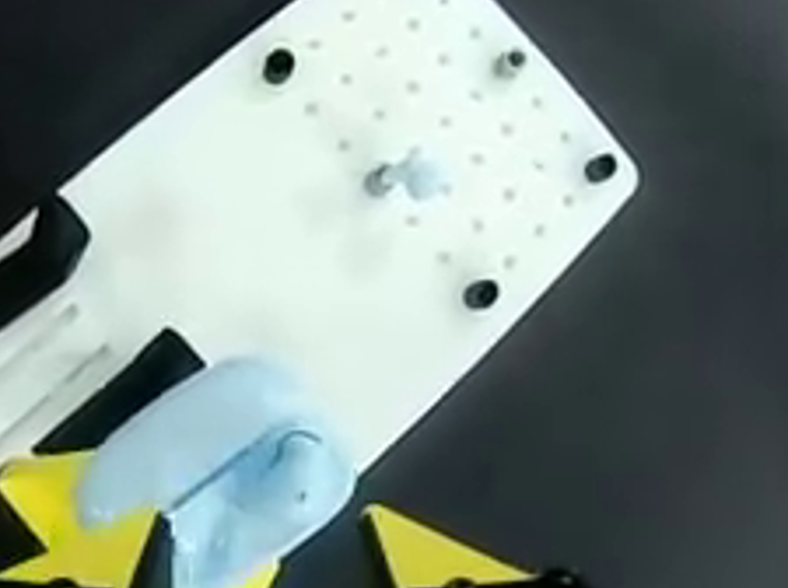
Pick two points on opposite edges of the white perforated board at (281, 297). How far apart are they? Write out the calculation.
Actual size ≈ 15.9 cm
Edge pixels: (140, 127), (399, 440)
Size in the image = sqrt((399 - 140)^2 + (440 - 127)^2) = 406 px
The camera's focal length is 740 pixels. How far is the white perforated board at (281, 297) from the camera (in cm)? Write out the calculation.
Distance = focal length * actual size / size in the image = 740 * 15.9 / 406 = 29.0 cm
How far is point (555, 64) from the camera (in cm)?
31.7
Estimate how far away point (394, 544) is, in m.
0.094
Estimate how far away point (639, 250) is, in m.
0.310
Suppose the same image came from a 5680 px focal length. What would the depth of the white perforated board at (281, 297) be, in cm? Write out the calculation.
Distance = focal length * actual size / size in the image = 5680 * 15.9 / 406 = 222.4 cm
